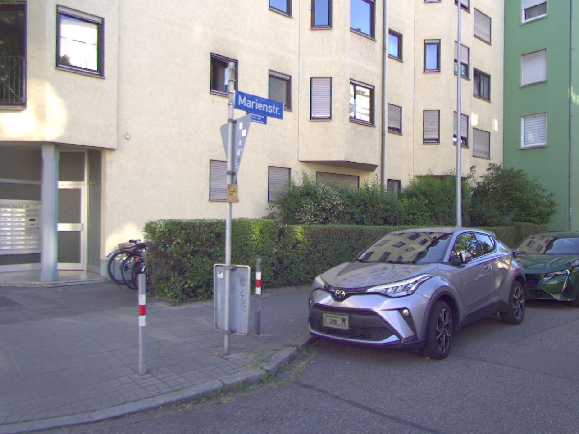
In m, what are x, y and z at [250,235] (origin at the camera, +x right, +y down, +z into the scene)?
(-0.76, 0.35, 8.59)

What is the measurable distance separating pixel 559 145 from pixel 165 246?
1961cm

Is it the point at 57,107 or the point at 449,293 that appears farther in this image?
the point at 57,107

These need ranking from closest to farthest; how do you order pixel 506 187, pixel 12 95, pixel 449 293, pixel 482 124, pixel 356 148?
pixel 449 293 < pixel 12 95 < pixel 356 148 < pixel 506 187 < pixel 482 124

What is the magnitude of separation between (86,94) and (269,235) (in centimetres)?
491

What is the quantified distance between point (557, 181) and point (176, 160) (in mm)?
17780

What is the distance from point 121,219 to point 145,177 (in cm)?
112

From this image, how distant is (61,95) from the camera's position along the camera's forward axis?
928 cm

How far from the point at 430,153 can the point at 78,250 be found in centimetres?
1288

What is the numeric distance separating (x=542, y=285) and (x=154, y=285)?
734 cm

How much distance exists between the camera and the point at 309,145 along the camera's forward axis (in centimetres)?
1358

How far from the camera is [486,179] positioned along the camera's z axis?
17.7 metres

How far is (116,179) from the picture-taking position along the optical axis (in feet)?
33.5

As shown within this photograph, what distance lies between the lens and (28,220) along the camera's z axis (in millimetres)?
11311

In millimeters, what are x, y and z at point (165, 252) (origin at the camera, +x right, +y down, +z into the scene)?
(-2172, 604, 7795)

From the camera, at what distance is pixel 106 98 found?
9832 millimetres

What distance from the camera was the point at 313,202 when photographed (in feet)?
38.7

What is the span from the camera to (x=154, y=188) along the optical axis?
35.4 ft

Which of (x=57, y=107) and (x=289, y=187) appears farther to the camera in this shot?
(x=289, y=187)

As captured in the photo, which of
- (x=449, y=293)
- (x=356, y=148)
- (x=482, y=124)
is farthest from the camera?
(x=482, y=124)

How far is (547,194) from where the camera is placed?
17703 mm

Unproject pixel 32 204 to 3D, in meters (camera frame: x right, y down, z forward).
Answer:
(-6.50, -0.30, 11.37)
